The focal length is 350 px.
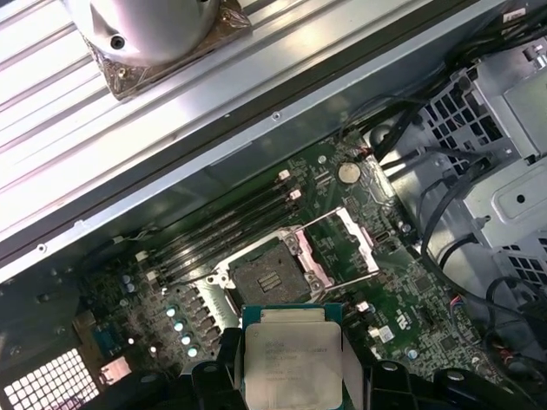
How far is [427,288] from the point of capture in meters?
0.315

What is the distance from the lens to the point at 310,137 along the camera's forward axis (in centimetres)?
30.2

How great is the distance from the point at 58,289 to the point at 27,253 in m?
0.096

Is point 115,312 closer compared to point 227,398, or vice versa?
point 227,398

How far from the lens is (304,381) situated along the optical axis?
149mm

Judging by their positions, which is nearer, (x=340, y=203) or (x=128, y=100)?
(x=340, y=203)

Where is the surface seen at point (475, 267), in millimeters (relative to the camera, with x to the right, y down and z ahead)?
(194, 60, 328)

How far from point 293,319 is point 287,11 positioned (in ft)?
1.078

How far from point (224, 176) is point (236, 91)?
0.132 m

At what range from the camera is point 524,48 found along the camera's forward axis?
0.247 meters

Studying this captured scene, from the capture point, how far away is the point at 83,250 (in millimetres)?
249

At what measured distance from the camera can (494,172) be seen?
0.242m

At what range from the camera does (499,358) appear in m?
0.306

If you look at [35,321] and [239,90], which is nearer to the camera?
[35,321]

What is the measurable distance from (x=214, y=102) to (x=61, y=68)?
16.9 cm

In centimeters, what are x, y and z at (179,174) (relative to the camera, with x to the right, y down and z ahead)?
(-4.8, -1.5, 17.6)

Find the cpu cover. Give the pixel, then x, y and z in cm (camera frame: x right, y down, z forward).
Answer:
(343,245), at (6.5, 3.8, 31.9)

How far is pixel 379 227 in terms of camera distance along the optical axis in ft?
1.049
